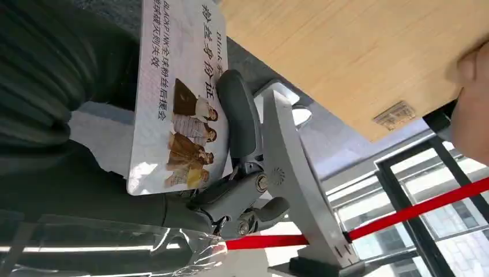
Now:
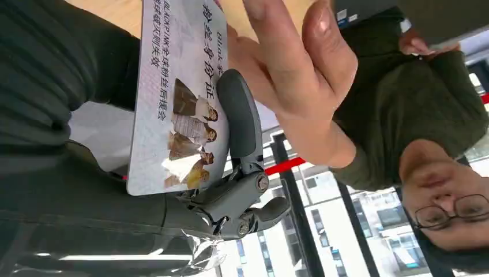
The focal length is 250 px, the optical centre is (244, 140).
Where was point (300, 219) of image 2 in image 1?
[436, 263]
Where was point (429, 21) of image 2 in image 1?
out of view
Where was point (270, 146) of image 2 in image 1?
[375, 175]
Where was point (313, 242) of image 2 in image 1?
out of view
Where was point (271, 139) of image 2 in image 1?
[375, 167]
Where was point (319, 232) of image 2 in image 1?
out of view
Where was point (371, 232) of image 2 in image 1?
out of view
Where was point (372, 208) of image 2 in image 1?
out of view
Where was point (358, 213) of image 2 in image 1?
out of view
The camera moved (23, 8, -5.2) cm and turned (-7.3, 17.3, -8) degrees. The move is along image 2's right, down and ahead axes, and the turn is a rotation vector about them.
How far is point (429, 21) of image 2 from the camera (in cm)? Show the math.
Same point in image 1: out of view, so can't triangulate
Depth by eye ~ 20.1 cm
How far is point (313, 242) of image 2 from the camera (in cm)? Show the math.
Same point in image 1: out of view, so can't triangulate
Depth by eye ~ 315.2 cm
